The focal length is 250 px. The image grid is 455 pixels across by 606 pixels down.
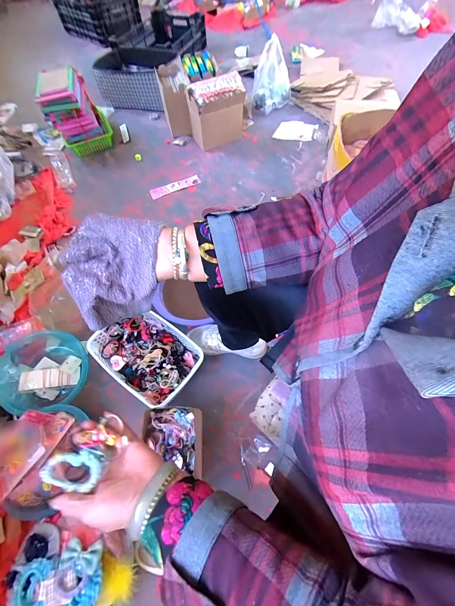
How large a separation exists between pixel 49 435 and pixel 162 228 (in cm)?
58.4

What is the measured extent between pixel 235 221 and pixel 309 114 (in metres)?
1.505

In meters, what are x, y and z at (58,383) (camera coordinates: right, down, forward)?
(-0.482, 0.228, 0.722)

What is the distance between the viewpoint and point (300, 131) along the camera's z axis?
1313 millimetres

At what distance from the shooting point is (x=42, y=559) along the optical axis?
483 millimetres

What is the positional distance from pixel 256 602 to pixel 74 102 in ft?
5.535

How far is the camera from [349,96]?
133.1 centimetres

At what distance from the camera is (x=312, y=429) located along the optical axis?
214mm

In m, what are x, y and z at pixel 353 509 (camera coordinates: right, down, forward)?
(0.086, 0.141, 0.177)

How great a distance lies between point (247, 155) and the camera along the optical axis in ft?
3.976

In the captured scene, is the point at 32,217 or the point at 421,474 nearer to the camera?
the point at 421,474

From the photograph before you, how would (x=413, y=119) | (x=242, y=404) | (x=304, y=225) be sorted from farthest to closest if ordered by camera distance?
(x=242, y=404)
(x=304, y=225)
(x=413, y=119)

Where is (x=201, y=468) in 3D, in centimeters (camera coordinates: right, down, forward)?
(-6.6, 42.3, 65.8)

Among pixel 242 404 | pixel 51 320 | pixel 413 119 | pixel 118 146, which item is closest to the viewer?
pixel 413 119

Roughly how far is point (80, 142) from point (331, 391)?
1647 mm

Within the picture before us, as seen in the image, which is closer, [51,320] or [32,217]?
[51,320]

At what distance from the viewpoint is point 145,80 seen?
1434 mm

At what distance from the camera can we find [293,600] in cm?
19.6

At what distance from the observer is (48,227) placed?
1062 mm

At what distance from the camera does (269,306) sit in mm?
392

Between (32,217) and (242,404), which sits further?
(32,217)

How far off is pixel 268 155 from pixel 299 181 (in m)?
0.225

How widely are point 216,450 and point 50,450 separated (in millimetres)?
383
